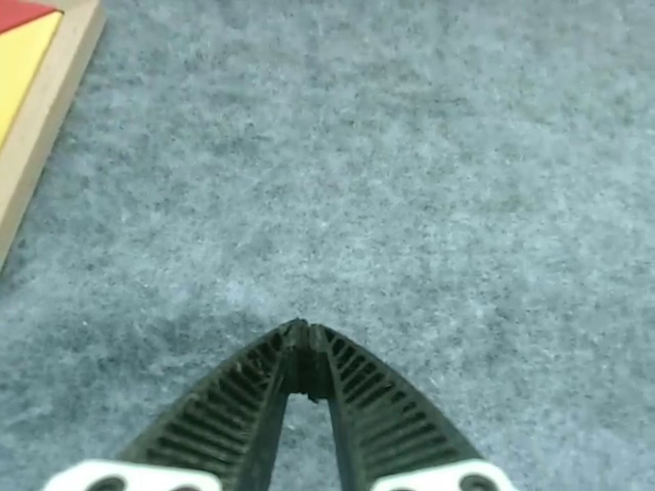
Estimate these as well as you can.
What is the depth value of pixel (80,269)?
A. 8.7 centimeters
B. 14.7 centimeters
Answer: B
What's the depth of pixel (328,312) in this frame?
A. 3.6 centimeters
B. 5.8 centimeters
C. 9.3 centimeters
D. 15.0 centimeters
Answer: D
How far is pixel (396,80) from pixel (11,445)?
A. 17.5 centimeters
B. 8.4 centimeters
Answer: A
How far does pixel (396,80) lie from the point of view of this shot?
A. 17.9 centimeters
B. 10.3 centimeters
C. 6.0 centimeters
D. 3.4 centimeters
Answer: A
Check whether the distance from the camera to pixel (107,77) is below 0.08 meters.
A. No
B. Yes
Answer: A
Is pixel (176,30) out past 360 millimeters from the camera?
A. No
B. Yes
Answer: A
